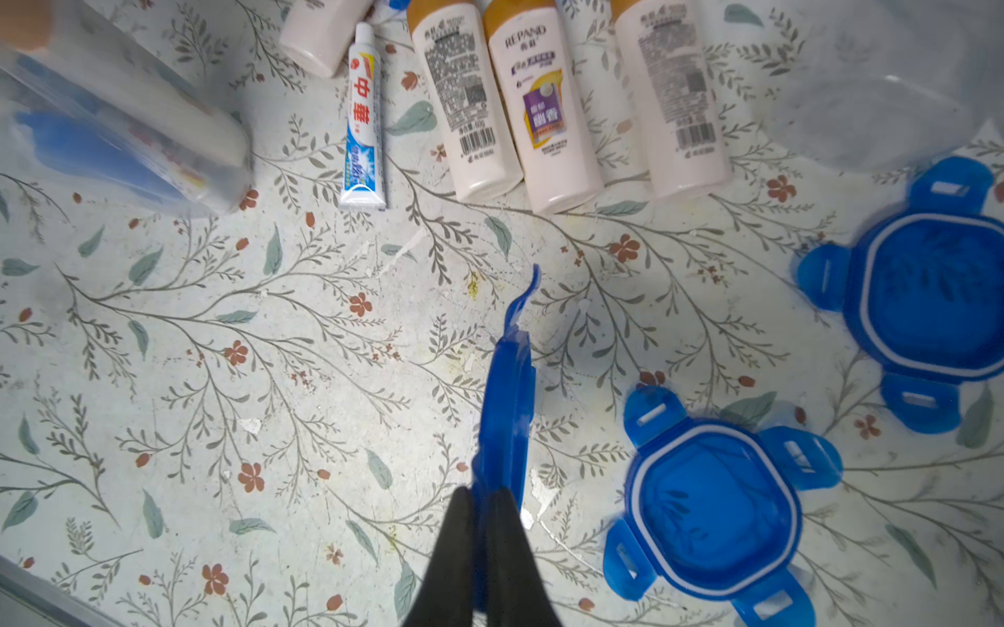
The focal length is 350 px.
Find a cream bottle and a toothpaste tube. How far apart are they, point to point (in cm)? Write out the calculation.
Cream bottle: pixel (524, 31), depth ≈ 19.5 cm
Toothpaste tube: pixel (364, 194), depth ≈ 21.6 cm
Gap across the image ≈ 12.4 cm
Depth gap = 21.6 - 19.5 = 2.1 cm
Straight-line distance = √(gap across the image² + depth gap²) = √(12.4² + 2.1²) = 12.6 cm
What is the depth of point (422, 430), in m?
0.215
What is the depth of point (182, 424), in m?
0.231
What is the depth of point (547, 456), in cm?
20.7
